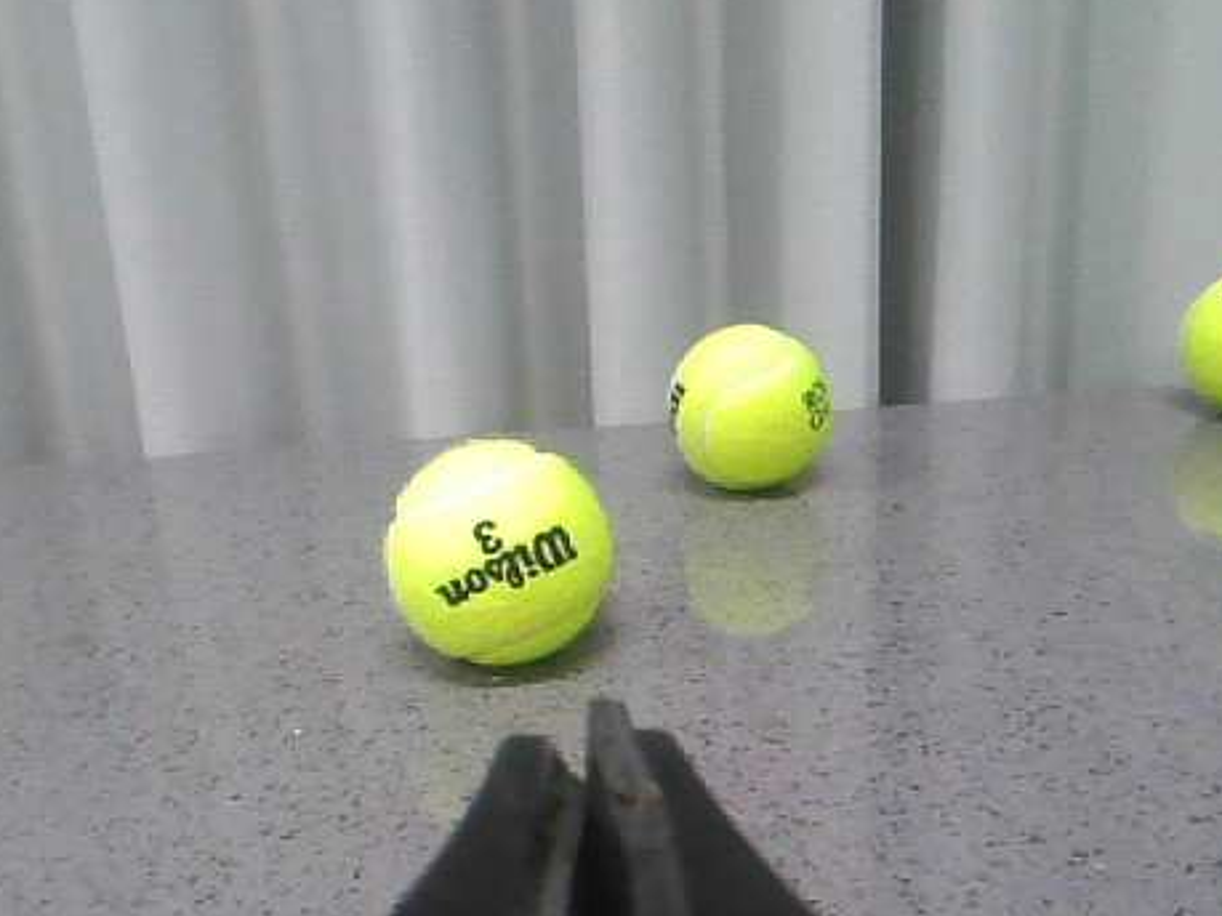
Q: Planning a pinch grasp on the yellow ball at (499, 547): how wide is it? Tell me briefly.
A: It measures about 0.067 m.
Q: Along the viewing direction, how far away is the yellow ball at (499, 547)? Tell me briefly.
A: 0.368 m or so.
